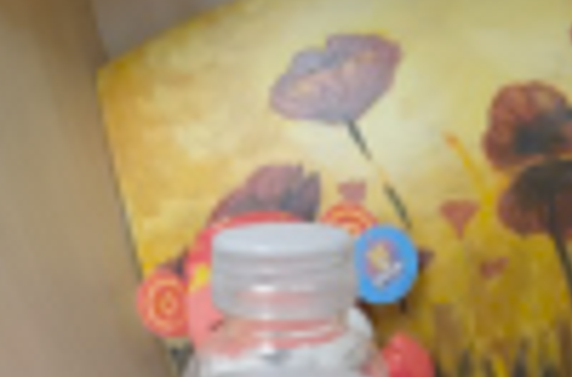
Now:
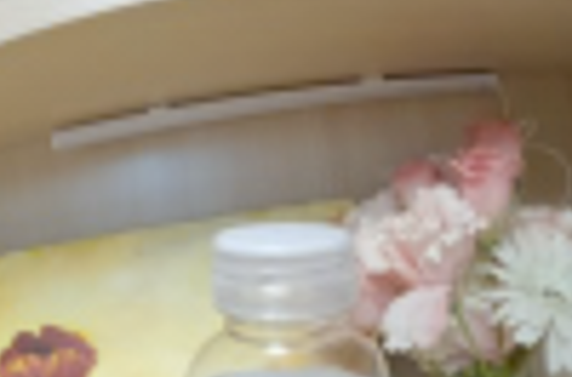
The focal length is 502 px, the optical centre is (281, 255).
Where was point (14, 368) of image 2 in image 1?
[297, 92]
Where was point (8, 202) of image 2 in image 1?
out of view
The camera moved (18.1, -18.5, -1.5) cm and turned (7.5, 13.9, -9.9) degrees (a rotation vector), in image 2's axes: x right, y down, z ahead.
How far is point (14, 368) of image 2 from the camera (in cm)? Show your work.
In image 1: (297, 92)
Lens distortion: too large to triangulate
Depth ≈ 40.3 cm
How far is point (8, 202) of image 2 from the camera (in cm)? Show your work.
In image 1: out of view, so can't triangulate
Depth ≈ 44.6 cm
